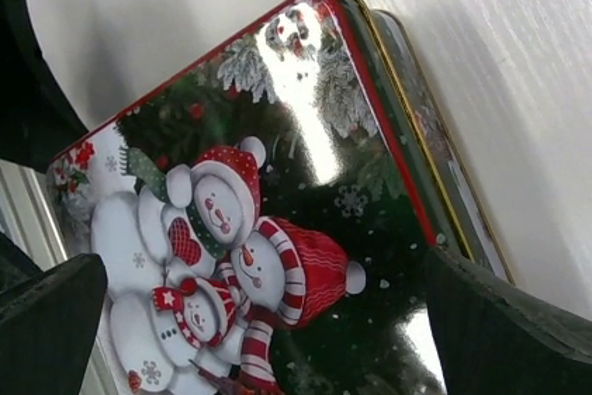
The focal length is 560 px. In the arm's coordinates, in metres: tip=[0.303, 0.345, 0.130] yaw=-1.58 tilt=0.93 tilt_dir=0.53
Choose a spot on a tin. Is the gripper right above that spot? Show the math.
Tin: pixel (262, 205)
Where the gripper would land: (332, 238)
Error right in the image ≈ -0.027 m
Error up in the image ≈ 0.009 m
Image right, in the arm's axes = (cos(yaw), sin(yaw)) = (cos(-1.58), sin(-1.58)) = (-0.009, -1.000)
Image up, in the arm's axes = (-sin(yaw), cos(yaw)) = (1.000, -0.009)
Move = error right × image right + error up × image up = -0.027 × (-0.009, -1.000) + 0.009 × (1.000, -0.009) = (0.009, 0.027) m
Goal = tip + move = (0.303, 0.345) + (0.009, 0.027) = (0.312, 0.372) m
Distance to move = √(0.009² + 0.027²) = 0.028 m
Lined up (within 0.02 m)? 0.028 ≥ 0.02, so no
